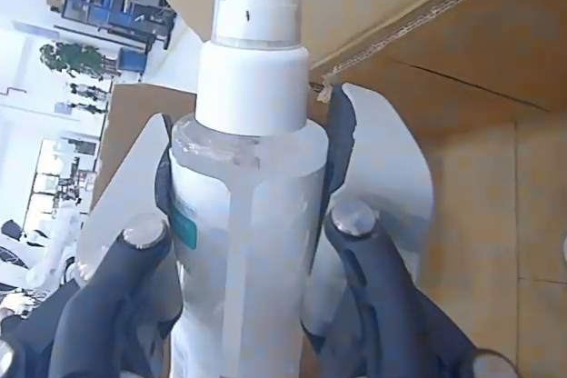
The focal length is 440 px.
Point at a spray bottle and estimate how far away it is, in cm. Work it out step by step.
Pixel: (251, 156)
Edges: (171, 160), (325, 161)
Size in pixels = sqrt((325 - 171)^2 + (161 - 160)^2) = 154 px
True size ≈ 3.6 cm
Depth = focal length * true size / size in pixels = 440 * 3.6 / 154 = 10.3 cm
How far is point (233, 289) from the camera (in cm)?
10.4
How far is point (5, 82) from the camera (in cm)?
686.4
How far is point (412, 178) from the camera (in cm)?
9.7
